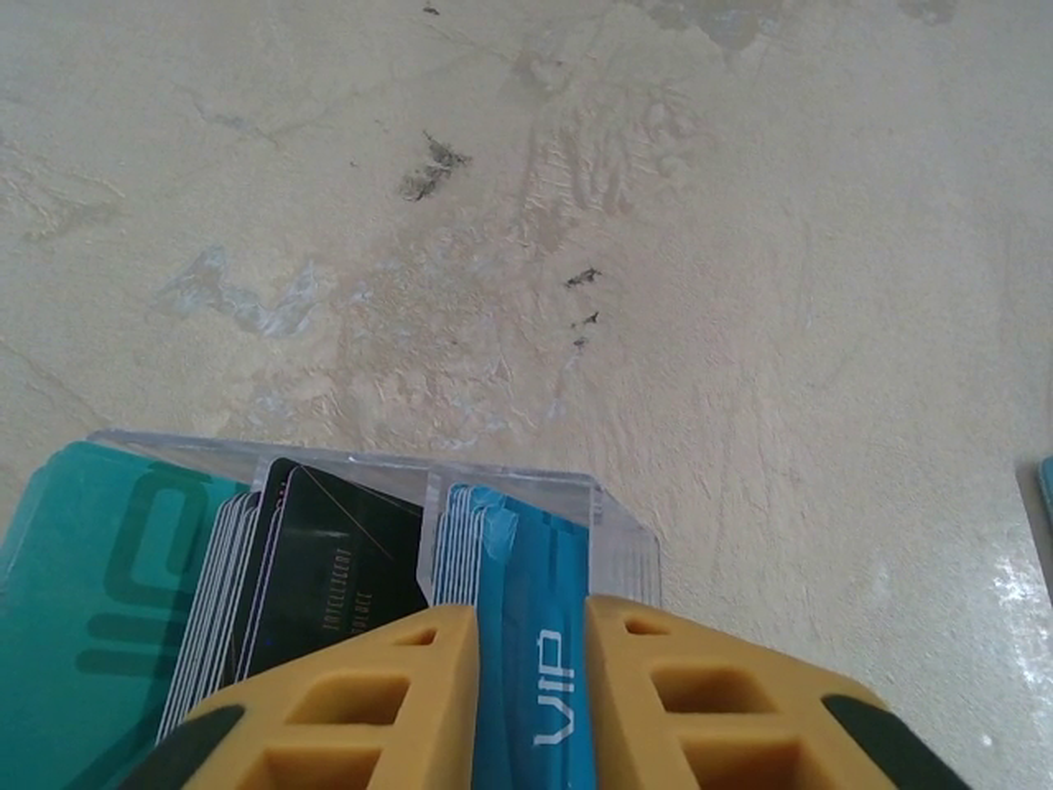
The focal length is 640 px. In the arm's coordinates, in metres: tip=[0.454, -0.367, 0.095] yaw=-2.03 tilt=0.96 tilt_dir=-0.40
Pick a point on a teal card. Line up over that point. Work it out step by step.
Teal card: at (99, 609)
Where the gripper would land: (539, 651)
Error right in the picture ≈ -0.075 m
Error up in the picture ≈ 0.004 m
Picture right, in the arm's axes = (cos(yaw), sin(yaw)) = (cos(-2.03), sin(-2.03)) = (-0.443, -0.896)
Picture up, in the arm's axes = (-sin(yaw), cos(yaw)) = (0.896, -0.443)
Move = error right × picture right + error up × picture up = -0.075 × (-0.443, -0.896) + 0.004 × (0.896, -0.443) = (0.037, 0.065) m
Goal = tip + move = (0.454, -0.367) + (0.037, 0.065) = (0.491, -0.302) m
Distance to move = √(0.037² + 0.065²) = 0.075 m
Lined up already (within 0.02 m)? 0.075 ≥ 0.02, so no
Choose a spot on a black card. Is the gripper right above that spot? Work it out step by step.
Black card: at (329, 560)
Where the gripper would land: (539, 651)
Error right in the picture ≈ -0.037 m
Error up in the picture ≈ 0.014 m
Picture right, in the arm's axes = (cos(yaw), sin(yaw)) = (cos(-2.03), sin(-2.03)) = (-0.443, -0.896)
Picture up, in the arm's axes = (-sin(yaw), cos(yaw)) = (0.896, -0.443)
Move = error right × picture right + error up × picture up = -0.037 × (-0.443, -0.896) + 0.014 × (0.896, -0.443) = (0.029, 0.027) m
Goal = tip + move = (0.454, -0.367) + (0.029, 0.027) = (0.483, -0.340) m
Distance to move = √(0.029² + 0.027²) = 0.040 m
Lined up (within 0.02 m)? 0.040 ≥ 0.02, so no
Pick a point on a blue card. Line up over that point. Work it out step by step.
Blue card: at (537, 552)
Where the gripper would land: (539, 651)
Error right in the picture ≈ 0.000 m
Error up in the picture ≈ 0.019 m
Picture right, in the arm's axes = (cos(yaw), sin(yaw)) = (cos(-2.03), sin(-2.03)) = (-0.443, -0.896)
Picture up, in the arm's axes = (-sin(yaw), cos(yaw)) = (0.896, -0.443)
Move = error right × picture right + error up × picture up = 0.000 × (-0.443, -0.896) + 0.019 × (0.896, -0.443) = (0.017, -0.008) m
Goal = tip + move = (0.454, -0.367) + (0.017, -0.008) = (0.471, -0.375) m
Distance to move = √(0.017² + (-0.008)²) = 0.019 m
Lined up already (within 0.02 m)? 0.019 < 0.02, so yes
